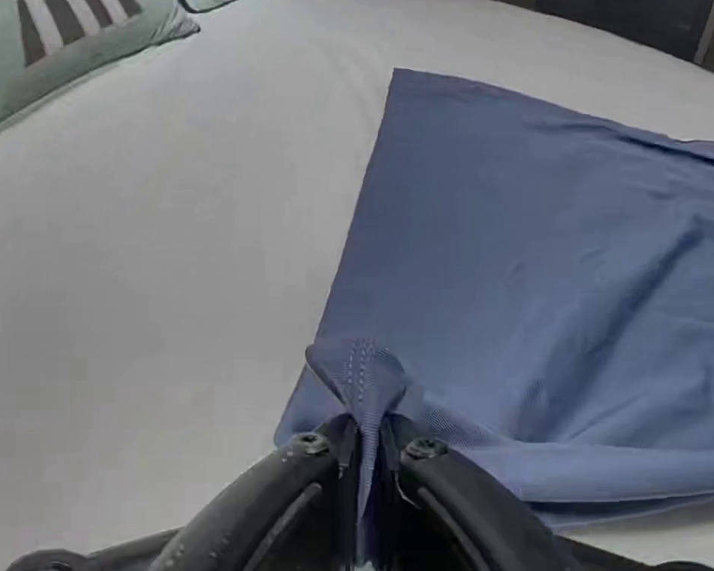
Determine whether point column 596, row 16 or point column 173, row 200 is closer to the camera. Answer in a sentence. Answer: Point column 173, row 200 is nearer the lens.
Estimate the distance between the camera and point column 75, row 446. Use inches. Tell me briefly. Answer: 5.9 inches or so.
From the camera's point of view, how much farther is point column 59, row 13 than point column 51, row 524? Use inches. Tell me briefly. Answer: Estimated 7.9 inches.
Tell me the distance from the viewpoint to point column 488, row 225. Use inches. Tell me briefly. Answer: Roughly 9.7 inches from the viewpoint.
